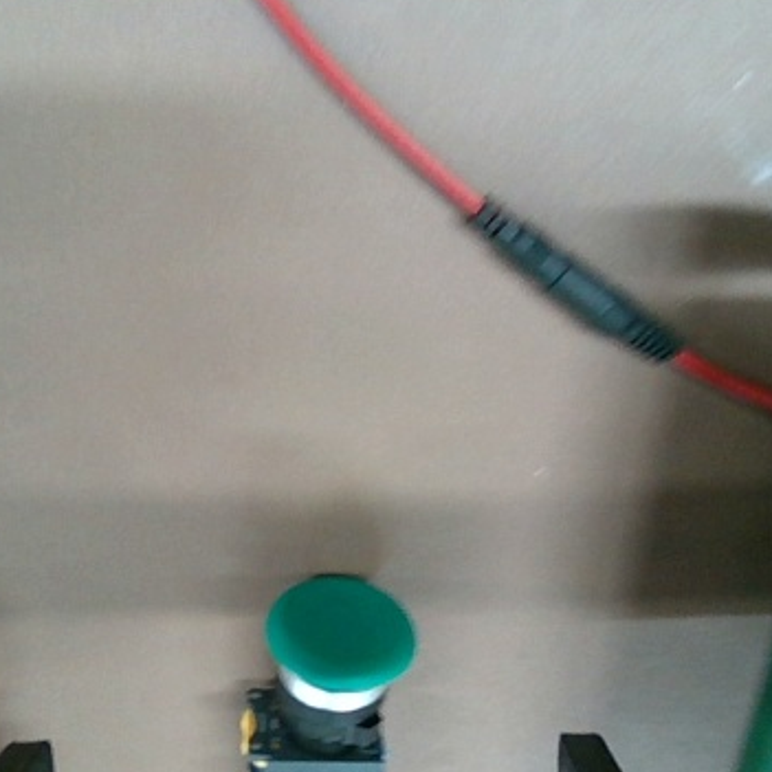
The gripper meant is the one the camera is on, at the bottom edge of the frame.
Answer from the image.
Please find the distance between the green-capped button at pixel column 342, row 634 and the gripper's fingertips.
50 mm.
